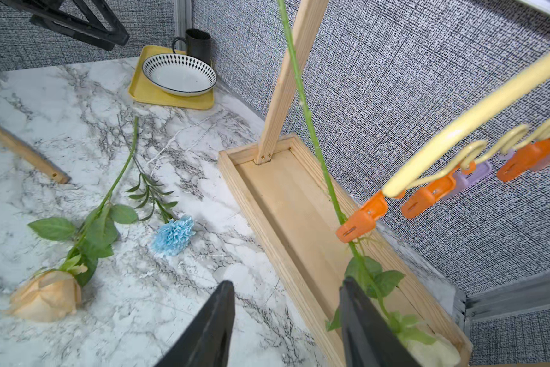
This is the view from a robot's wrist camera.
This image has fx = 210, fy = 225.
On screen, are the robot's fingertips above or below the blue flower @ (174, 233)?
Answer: Below
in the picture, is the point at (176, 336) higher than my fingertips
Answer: No
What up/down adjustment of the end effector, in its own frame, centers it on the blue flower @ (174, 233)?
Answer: 15.8 cm down
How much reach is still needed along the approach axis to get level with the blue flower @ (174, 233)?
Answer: 21.3 cm
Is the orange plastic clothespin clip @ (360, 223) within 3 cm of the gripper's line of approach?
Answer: No
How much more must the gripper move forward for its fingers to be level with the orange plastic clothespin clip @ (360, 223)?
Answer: 5.3 cm
